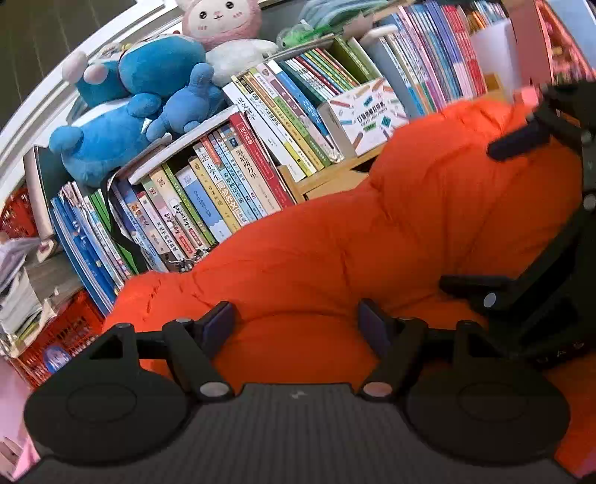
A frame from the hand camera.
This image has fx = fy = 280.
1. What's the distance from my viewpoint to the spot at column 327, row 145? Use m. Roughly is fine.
It's roughly 0.44 meters from the lens.
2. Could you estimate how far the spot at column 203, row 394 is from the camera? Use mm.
The depth is 57 millimeters.
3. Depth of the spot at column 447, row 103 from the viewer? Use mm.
Somewhere near 428 millimeters.
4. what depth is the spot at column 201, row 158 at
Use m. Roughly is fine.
0.39 meters, roughly.
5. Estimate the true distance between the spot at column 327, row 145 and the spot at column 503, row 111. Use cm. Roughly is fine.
Roughly 30 centimeters.
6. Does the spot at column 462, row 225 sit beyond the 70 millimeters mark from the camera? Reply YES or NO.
YES
